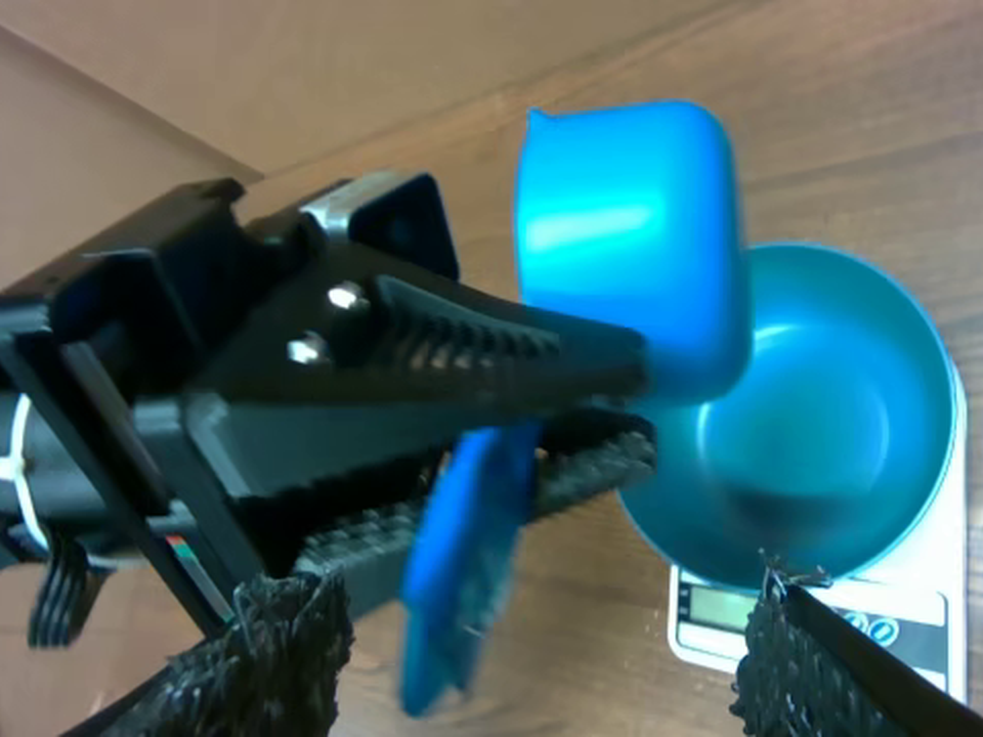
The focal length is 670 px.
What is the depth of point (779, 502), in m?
0.36
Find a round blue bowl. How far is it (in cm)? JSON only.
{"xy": [807, 459], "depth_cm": 35.8}
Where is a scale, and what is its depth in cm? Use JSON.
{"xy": [902, 596], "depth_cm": 33.0}
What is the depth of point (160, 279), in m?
0.12
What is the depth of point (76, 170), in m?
0.77
